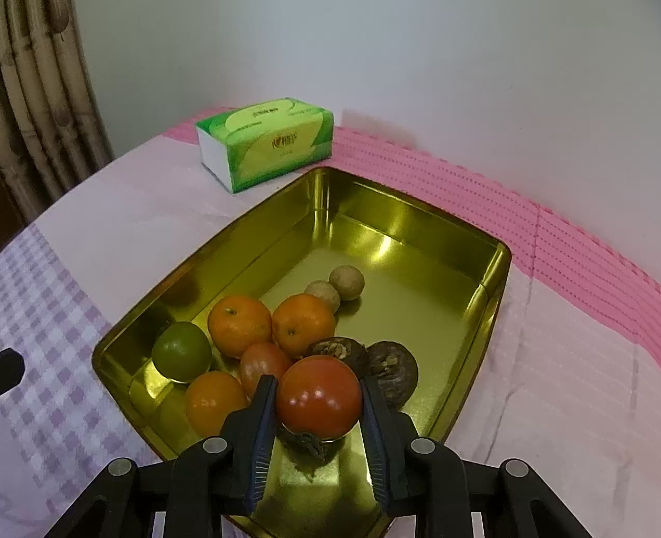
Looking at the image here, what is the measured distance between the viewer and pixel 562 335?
0.217m

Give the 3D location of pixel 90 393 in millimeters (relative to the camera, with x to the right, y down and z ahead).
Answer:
(-171, 84, 168)

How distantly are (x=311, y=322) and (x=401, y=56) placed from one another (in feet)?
1.168

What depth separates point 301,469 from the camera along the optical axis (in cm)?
15.2

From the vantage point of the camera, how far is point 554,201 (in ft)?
1.090

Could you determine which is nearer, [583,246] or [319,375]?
[319,375]

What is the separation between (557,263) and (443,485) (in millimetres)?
312

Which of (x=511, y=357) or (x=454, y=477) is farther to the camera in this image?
(x=511, y=357)

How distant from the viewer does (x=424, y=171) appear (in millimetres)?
371

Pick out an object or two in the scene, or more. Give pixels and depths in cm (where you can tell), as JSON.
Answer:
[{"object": "green tissue pack", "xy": [266, 141], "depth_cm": 30.8}, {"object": "patterned curtain", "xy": [29, 79]}, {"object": "white wall", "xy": [367, 27], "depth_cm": 32.9}, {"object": "gold metal tin", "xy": [492, 282]}, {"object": "smaller red tomato", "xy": [263, 362], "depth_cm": 16.5}, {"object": "green fruit", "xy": [181, 351], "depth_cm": 16.6}]

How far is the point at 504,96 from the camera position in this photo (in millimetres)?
299

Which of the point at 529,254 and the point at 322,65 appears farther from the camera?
the point at 322,65

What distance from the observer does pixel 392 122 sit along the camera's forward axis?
0.406 meters

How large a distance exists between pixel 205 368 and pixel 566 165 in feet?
1.399

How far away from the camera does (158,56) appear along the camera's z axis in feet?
1.747

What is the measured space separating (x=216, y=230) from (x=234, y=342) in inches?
5.55

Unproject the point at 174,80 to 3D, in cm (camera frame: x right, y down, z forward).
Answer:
(-33.6, -42.8, 56.2)

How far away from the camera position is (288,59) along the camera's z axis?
41.8 cm
